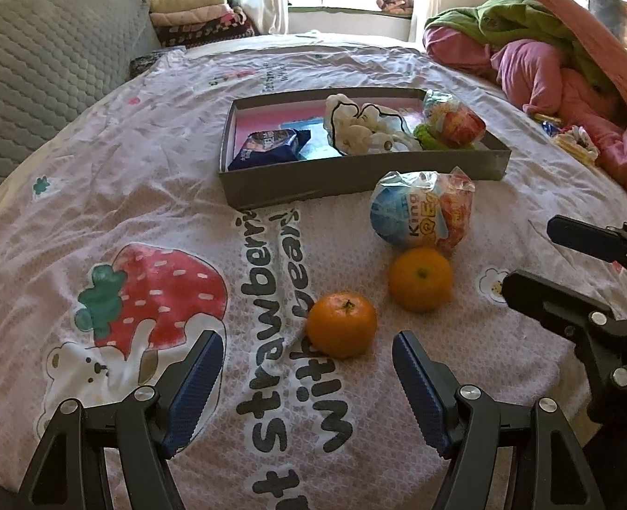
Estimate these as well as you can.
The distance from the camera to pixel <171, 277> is 168 mm.
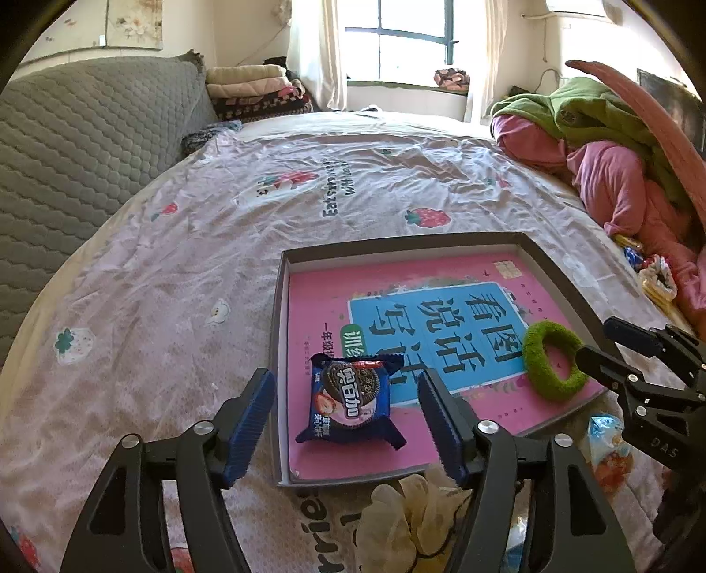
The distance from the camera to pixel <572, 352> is 183 mm.
